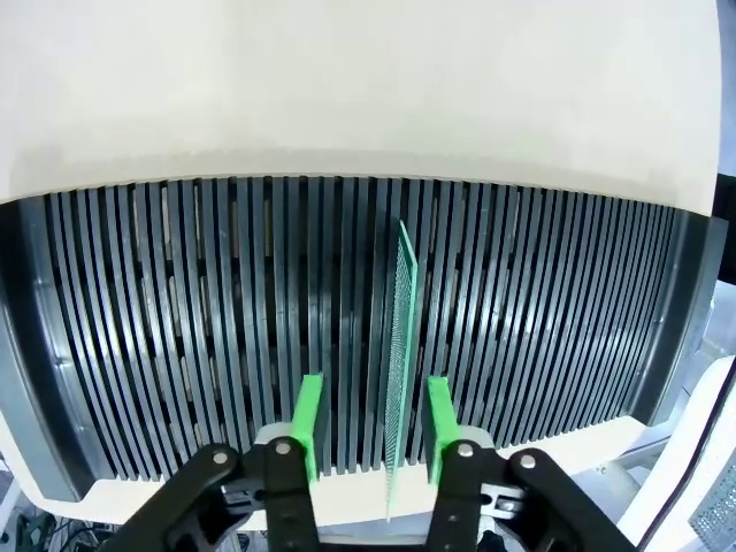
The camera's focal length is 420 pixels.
Q: Please report the distance between the lens and the black rack at <174, 334>. Answer in inches.
A: 7.5 inches
Q: closer to camera: point <597, 217> or point <54, 64>?
A: point <54, 64>
Q: Say the depth of point <570, 63>. Answer in inches.
A: 8.2 inches
